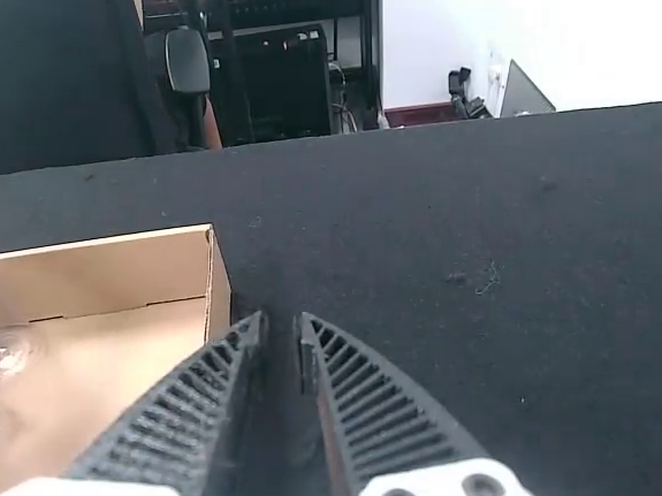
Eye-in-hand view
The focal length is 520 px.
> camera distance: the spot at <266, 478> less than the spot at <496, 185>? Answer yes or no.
yes
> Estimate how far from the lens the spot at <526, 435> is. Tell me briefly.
Approximately 22.3 cm.
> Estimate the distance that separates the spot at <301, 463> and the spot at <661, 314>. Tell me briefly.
About 18.2 cm.
